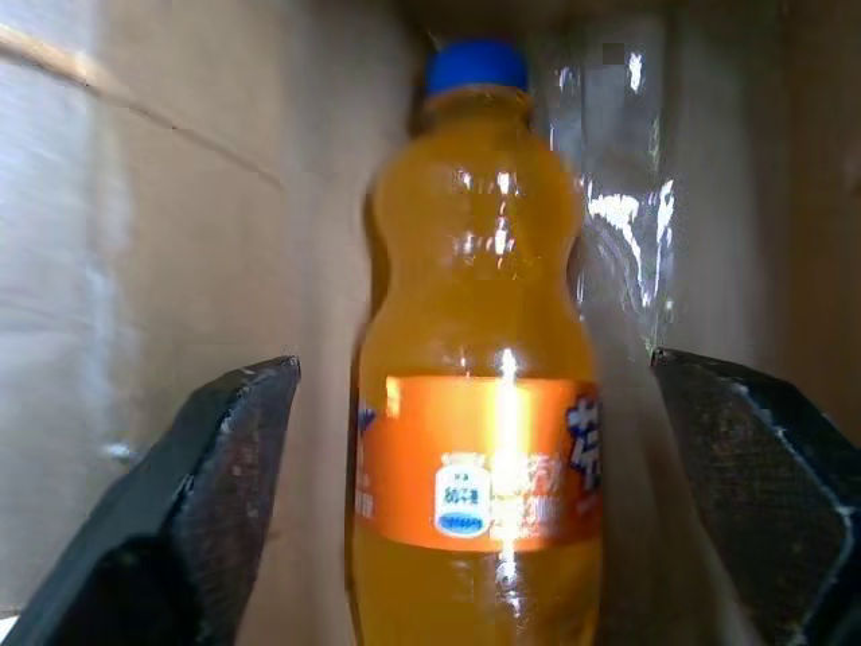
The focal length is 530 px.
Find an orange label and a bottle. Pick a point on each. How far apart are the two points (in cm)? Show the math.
Orange label: at (474, 464), depth ≈ 10.9 cm
Bottle: at (476, 532), depth ≈ 10.4 cm
Difference across the image ≈ 1.2 cm
Depth difference = 10.9 - 10.4 = 0.5 cm
Distance = √(difference across the image² + depth difference²) = √(1.2² + 0.5²) = 1.3 cm
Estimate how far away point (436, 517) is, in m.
0.106
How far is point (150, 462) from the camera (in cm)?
6.6
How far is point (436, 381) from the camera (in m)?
0.110
